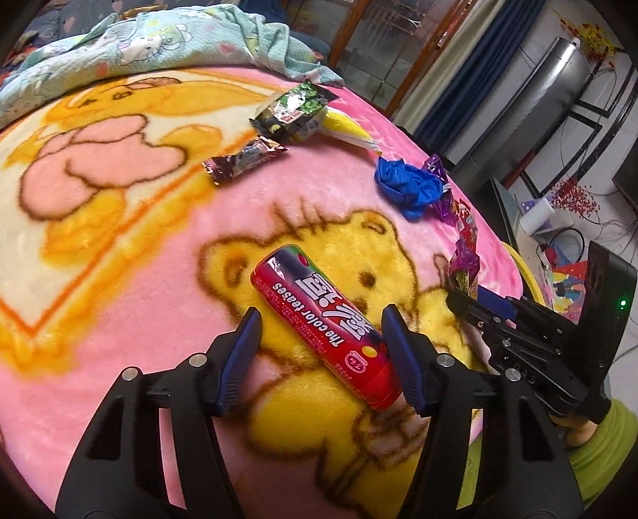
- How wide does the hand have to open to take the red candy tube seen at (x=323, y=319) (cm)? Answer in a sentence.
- The estimated width of the red candy tube seen at (x=323, y=319) is 2.8 cm.
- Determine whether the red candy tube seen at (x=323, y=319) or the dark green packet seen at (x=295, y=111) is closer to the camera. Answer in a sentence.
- Comparing how far the red candy tube seen at (x=323, y=319) and the dark green packet seen at (x=295, y=111) are from the camera, the nearer is the red candy tube.
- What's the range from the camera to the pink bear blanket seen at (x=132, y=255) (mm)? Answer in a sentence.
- The pink bear blanket seen at (x=132, y=255) is at a depth of 109 mm.
